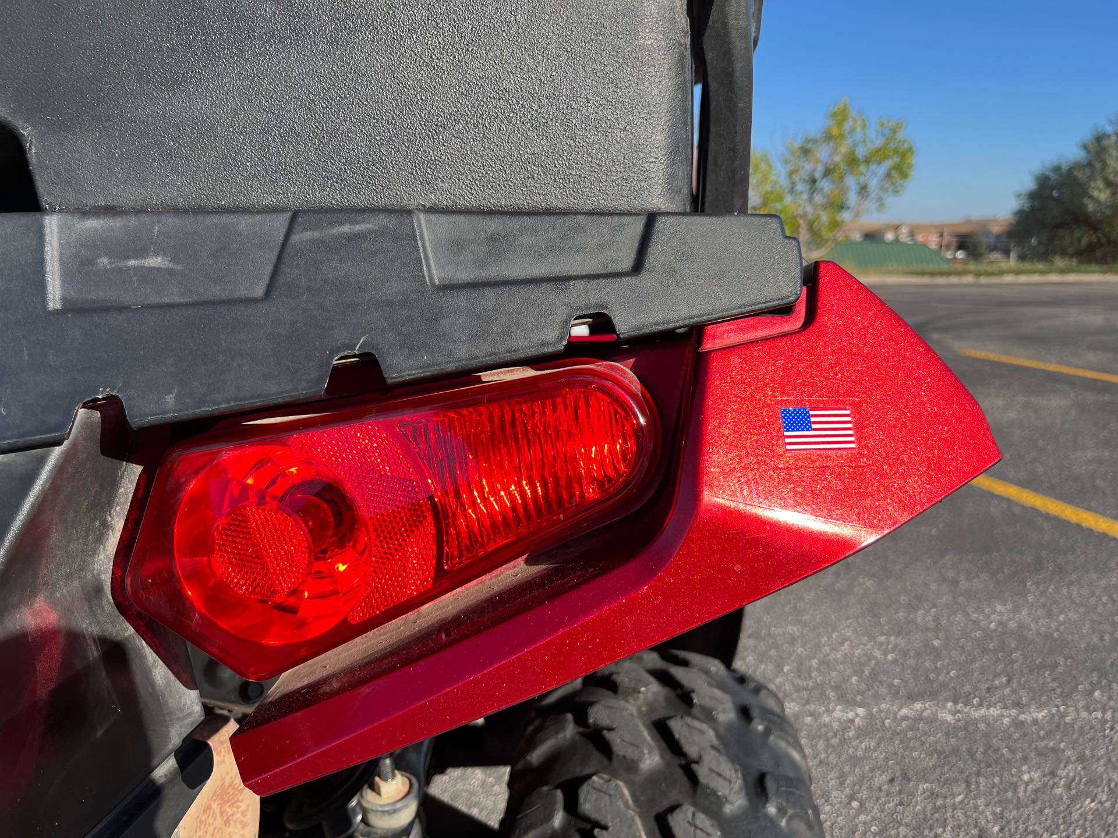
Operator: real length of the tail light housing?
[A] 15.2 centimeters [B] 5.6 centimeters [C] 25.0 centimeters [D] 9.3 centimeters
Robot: [C]
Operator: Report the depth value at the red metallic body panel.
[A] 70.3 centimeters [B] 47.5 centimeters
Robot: [B]
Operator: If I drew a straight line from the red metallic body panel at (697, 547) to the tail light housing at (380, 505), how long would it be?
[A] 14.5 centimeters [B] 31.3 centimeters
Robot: [A]
